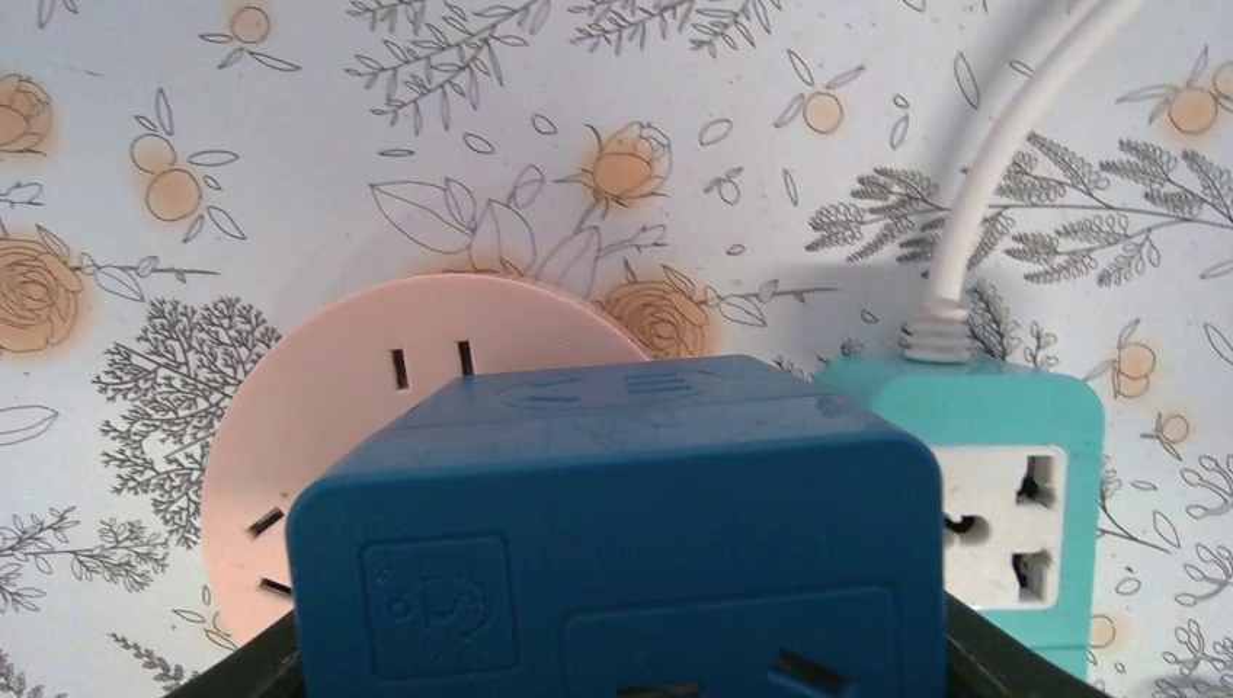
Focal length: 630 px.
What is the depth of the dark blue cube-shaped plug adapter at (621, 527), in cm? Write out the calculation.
Actual size ~ 5.8 cm
Edges: (288, 527), (940, 527)
Apparent size = 940 - 288 = 652 px
Distance from the camera = focal length * actual size / apparent size = 630 * 5.8 / 652 = 5.6 cm
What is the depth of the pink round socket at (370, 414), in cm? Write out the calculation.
Actual size ~ 9.5 cm
Edges: (202, 533), (549, 289)
Apparent size = sqrt((549 - 202)**2 + (533 - 289)**2) = 424 px
Distance from the camera = focal length * actual size / apparent size = 630 * 9.5 / 424 = 14.1 cm
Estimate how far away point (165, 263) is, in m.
0.14
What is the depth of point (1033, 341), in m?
0.15
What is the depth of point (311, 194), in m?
0.14
